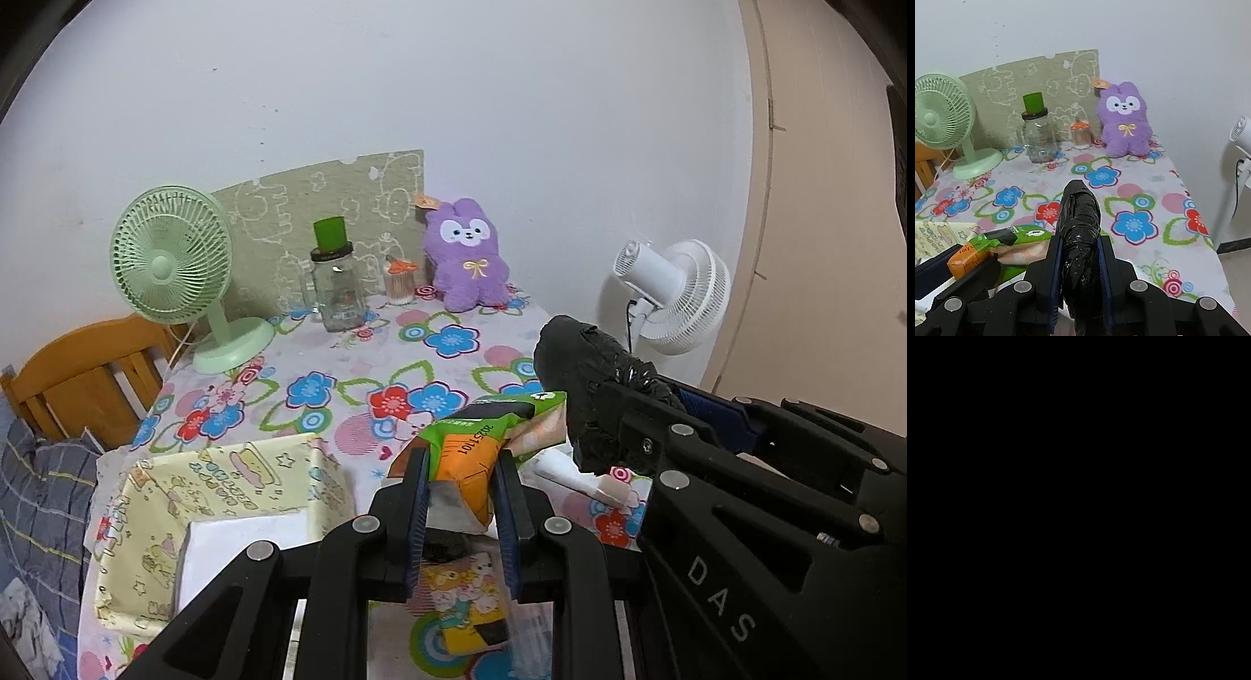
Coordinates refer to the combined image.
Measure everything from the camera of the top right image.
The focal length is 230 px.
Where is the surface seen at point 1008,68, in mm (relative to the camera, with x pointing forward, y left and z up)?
(629, 226, 313)

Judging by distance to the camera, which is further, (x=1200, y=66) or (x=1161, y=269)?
(x=1200, y=66)

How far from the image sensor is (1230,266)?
3.159 feet

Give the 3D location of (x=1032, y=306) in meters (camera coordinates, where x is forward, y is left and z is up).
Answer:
(0.068, 0.018, -0.049)

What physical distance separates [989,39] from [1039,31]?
0.159 metres

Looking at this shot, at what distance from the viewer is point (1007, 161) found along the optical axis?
0.666m

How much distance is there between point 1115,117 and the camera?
0.581 meters

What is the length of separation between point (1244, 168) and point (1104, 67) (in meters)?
0.530

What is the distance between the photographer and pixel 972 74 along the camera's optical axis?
63.5 cm

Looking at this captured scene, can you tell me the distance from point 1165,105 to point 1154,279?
0.553 m

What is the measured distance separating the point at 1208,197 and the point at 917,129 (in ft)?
3.438

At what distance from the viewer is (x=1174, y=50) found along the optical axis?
0.580m

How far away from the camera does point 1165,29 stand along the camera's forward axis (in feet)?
1.808

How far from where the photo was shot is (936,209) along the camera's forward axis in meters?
0.487

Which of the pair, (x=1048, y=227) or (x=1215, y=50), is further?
(x=1215, y=50)

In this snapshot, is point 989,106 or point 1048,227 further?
point 989,106

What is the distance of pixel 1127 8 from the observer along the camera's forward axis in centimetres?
52.8
